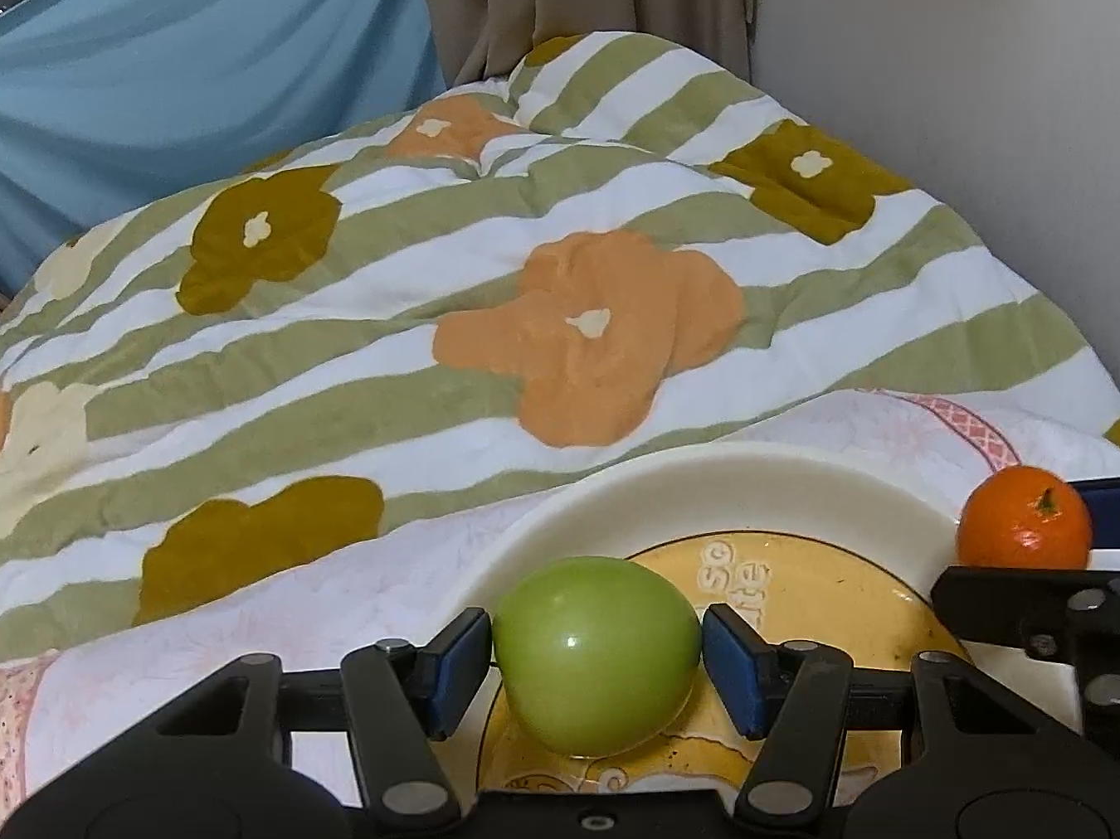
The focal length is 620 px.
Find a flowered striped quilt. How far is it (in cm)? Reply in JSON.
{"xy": [583, 262], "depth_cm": 58.0}
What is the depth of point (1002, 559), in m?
0.12
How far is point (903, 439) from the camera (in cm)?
23.3
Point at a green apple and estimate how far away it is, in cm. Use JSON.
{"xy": [597, 643], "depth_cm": 13.2}
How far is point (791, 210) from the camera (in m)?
0.62
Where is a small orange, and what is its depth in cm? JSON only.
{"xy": [1021, 520], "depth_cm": 11.4}
